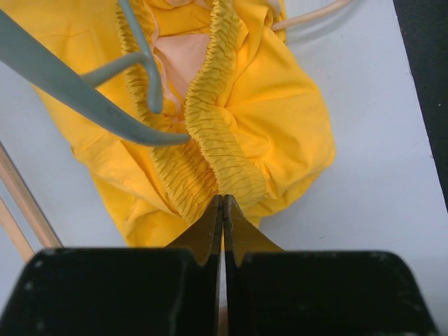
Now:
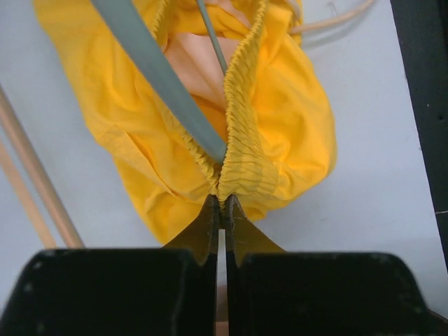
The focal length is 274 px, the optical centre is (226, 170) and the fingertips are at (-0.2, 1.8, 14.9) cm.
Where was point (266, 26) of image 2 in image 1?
[244, 22]
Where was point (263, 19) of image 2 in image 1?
[236, 15]
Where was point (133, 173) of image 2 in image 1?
[114, 192]
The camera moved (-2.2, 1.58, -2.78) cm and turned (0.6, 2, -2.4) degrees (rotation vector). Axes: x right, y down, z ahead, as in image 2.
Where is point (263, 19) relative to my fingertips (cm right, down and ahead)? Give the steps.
Match in image 1: (236, 15)
Lens distortion: small
With the camera's turn undone = (236, 15) rotated by (-0.6, -2, 2.4) degrees = (233, 19)
Shift in x = 233 - 263 = -30 px
Pixels from centre = 233 - 226 = 7 px
Depth = (focal length · move right - pixels from centre · move ahead) / shift = (274 · (-2.2) - 7 · (-2.78)) / (-30) = (-602.8 - (-19.46)) / (-30) = -583.34 / (-30) = 19.4 cm
Right of the camera = (x - centre x) · depth / focal length = (263 - 226) · 19.4 / 274 = 2.6 cm
Down from the camera = (y - centre y) · depth / focal length = (19 - 170) · 19.4 / 274 = -10.7 cm
From the fingertips = (right, down, depth) - fingertips = (2.6, -10.7, 19.4) - (-0.2, 1.8, 14.9) = (2.8, -12.5, 4.5) cm
Would closing now pinch that exact spot? no
